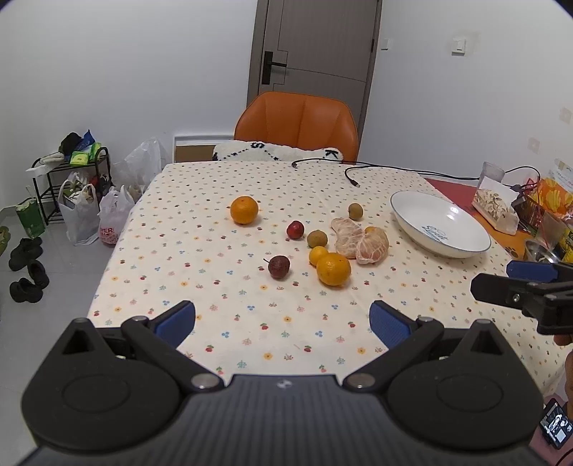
The depth of the surface at x=398, y=263 is 35 cm.
Of the surface at x=290, y=133 and the surface at x=404, y=51, the lower depth value goes to the surface at x=290, y=133.
The actual distance between the surface at x=404, y=51 and the surface at x=136, y=175 is close to 185 cm.
The 3D distance between the surface at x=290, y=133 and the surface at x=429, y=314 comes to 91 cm.
The depth at the surface at x=136, y=175 is 144 cm.
Between the surface at x=446, y=107 and the surface at x=429, y=314, the lens is nearest to the surface at x=429, y=314.
